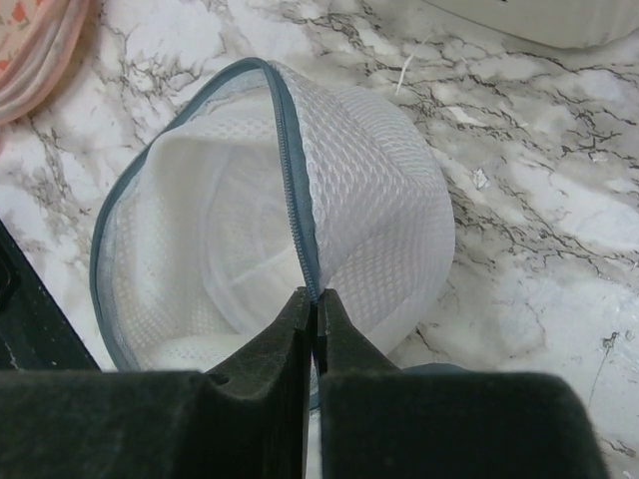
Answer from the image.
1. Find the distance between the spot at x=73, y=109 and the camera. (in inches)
15.3in
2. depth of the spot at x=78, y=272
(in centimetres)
36.0cm
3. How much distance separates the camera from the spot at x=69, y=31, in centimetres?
36.2cm
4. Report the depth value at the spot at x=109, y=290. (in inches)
8.1in
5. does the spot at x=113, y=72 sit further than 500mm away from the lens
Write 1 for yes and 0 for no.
0
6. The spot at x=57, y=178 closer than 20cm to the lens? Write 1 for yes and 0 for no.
0
